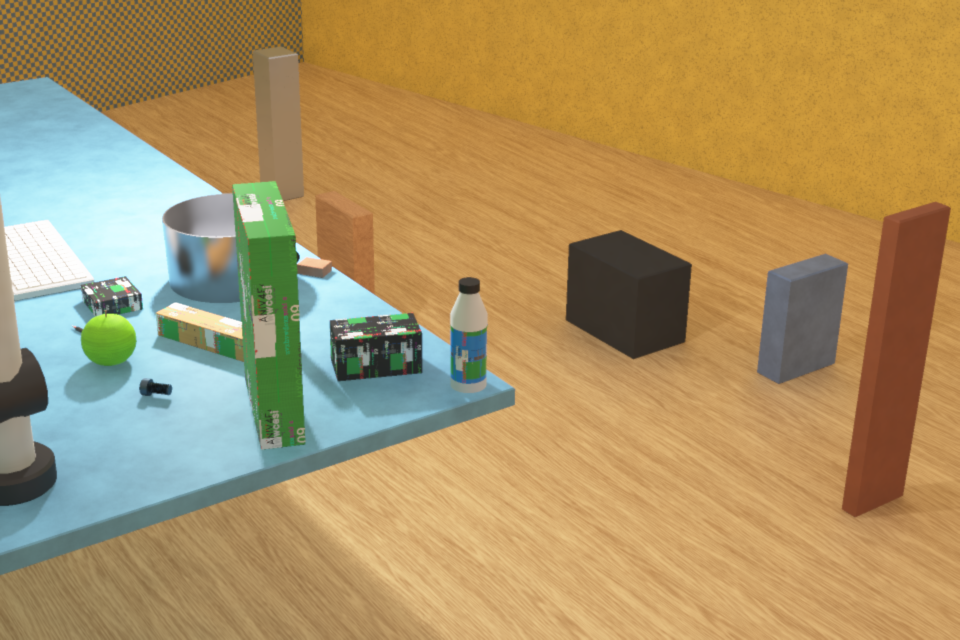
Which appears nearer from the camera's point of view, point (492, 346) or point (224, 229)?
point (224, 229)

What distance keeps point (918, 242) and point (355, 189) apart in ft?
8.35

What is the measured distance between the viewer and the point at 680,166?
17.370 ft

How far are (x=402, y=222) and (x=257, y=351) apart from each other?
117.38 inches

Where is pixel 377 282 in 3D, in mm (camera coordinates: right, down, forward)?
(-313, -115, 4280)

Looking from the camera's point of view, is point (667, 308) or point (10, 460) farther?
point (667, 308)

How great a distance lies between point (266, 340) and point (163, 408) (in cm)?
25.2

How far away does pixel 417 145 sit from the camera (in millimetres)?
5483

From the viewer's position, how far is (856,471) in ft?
10.14

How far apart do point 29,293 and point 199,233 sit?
0.30m

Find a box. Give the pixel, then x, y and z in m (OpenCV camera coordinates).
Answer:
[269,313], at (-0.264, -0.008, 1.759)

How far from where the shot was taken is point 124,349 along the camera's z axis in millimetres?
2022

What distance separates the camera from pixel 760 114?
196.56 inches

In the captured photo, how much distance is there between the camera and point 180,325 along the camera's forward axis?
2107 mm

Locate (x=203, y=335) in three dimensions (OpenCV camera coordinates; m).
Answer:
(-0.412, 0.023, 2.089)

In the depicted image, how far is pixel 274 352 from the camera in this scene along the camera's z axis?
1784 mm

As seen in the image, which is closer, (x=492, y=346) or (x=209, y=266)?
(x=209, y=266)

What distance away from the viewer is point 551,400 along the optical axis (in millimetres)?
3613
